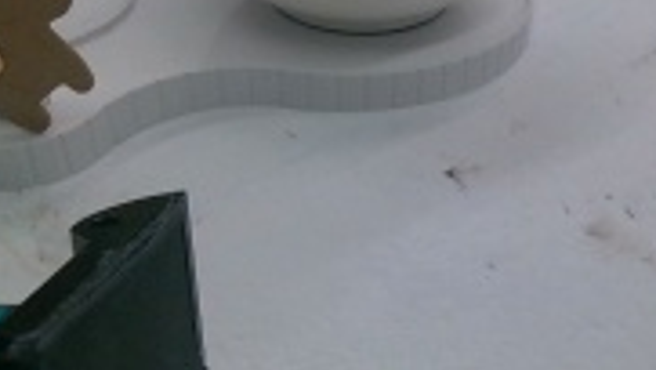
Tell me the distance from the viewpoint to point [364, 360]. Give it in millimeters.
Somewhere near 198 millimeters.

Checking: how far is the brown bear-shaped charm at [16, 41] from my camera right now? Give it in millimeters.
The depth is 234 millimeters.

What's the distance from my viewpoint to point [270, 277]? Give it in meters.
I'd say 0.222 meters.

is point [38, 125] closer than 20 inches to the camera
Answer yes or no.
yes

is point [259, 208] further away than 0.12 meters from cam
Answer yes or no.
yes

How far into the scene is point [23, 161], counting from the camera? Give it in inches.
9.9 inches or so.

